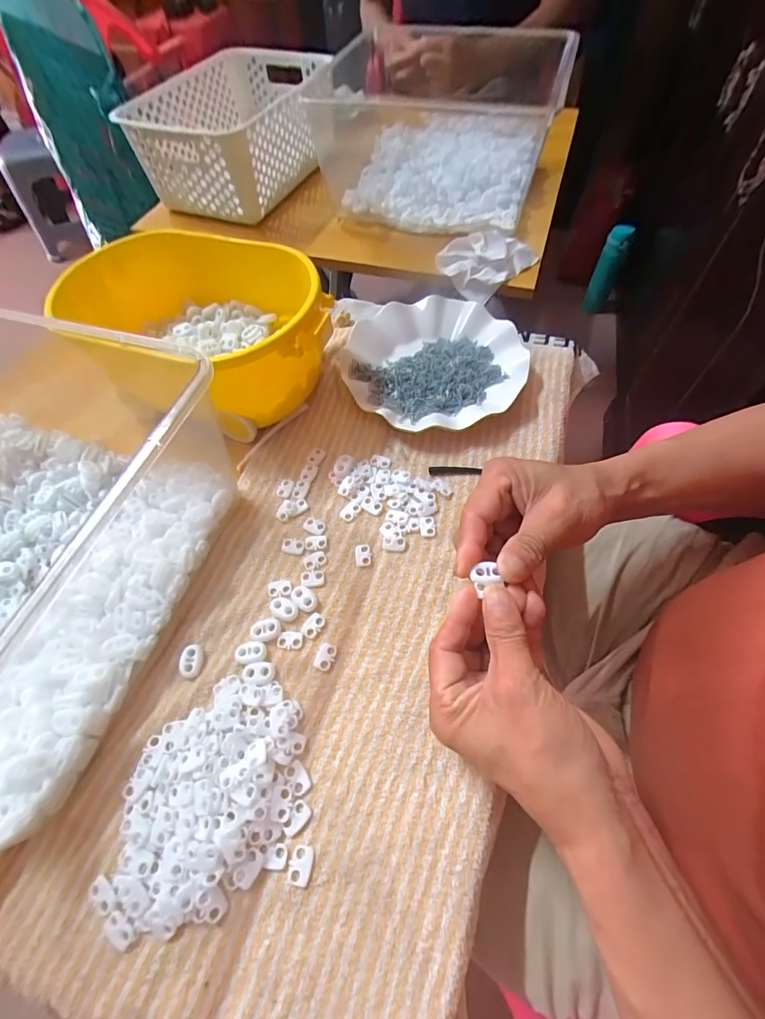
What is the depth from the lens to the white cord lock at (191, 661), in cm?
30.0
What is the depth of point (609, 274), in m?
1.21
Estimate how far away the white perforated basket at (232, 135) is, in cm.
65.1
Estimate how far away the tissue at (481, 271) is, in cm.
55.0
